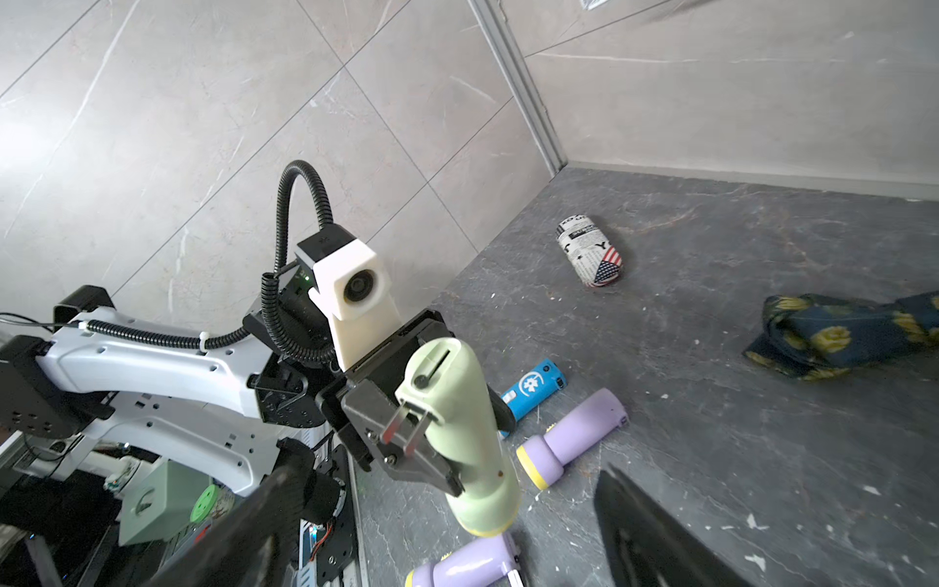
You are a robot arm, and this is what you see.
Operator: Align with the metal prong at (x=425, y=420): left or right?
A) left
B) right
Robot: A) left
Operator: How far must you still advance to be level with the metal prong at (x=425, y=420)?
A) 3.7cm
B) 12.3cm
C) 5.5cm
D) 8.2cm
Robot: A) 3.7cm
